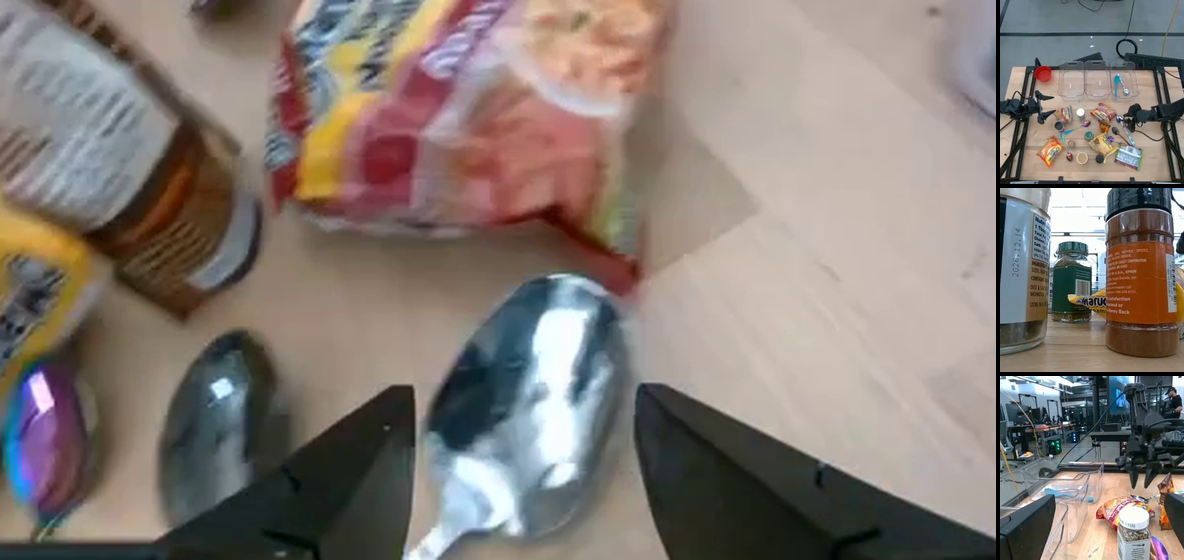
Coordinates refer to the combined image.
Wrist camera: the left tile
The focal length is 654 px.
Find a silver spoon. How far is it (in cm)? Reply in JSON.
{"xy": [531, 406], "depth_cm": 13.7}
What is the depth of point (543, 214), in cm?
14.5
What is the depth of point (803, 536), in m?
0.062
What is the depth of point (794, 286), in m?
0.145
